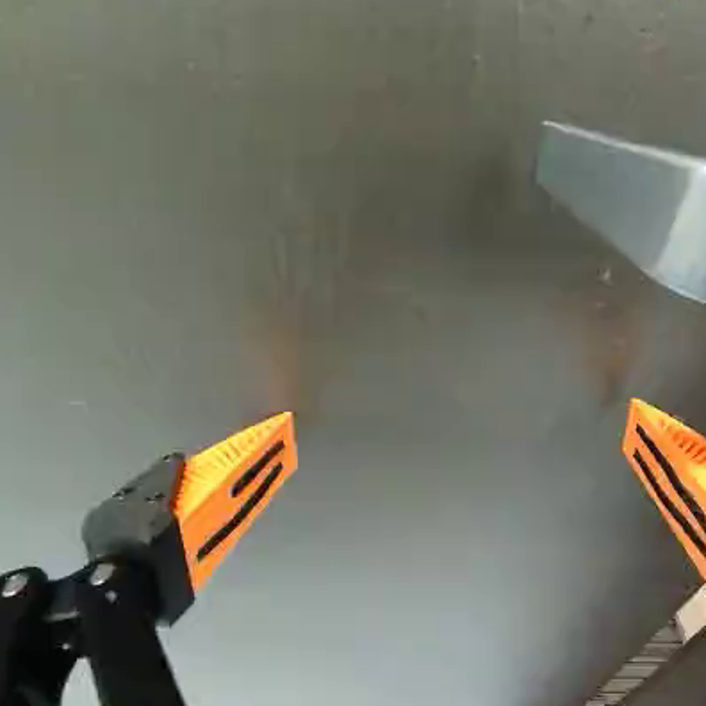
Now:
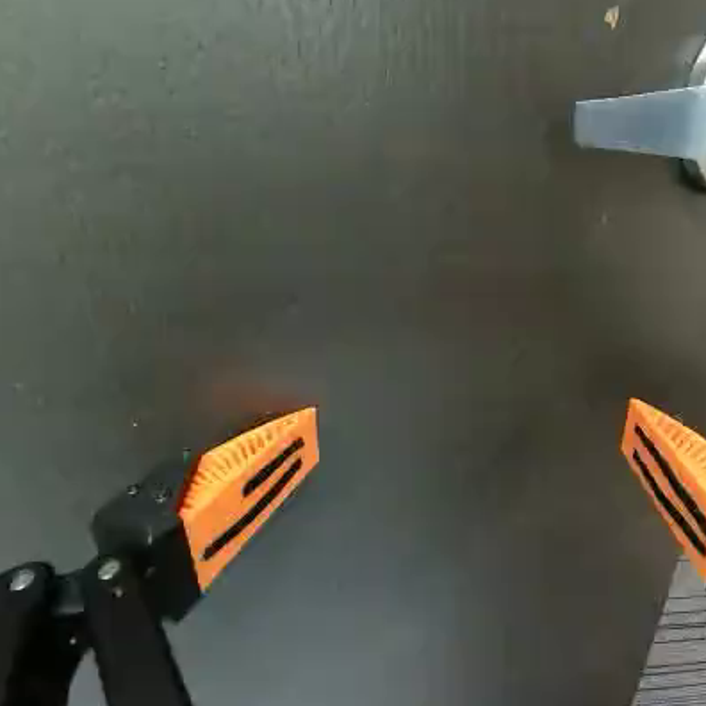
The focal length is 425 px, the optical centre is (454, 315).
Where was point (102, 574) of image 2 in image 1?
on the gripper
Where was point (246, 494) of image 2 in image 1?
on the gripper
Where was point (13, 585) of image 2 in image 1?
on the gripper
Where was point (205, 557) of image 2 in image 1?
on the gripper
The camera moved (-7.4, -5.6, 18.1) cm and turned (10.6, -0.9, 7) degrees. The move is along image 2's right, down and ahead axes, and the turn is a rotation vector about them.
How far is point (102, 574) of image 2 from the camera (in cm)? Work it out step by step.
Match in image 1: it moves with the camera, so can't triangulate
Depth ≈ 9.8 cm
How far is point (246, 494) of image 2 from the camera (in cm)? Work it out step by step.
Match in image 1: it moves with the camera, so can't triangulate
Depth ≈ 14.3 cm
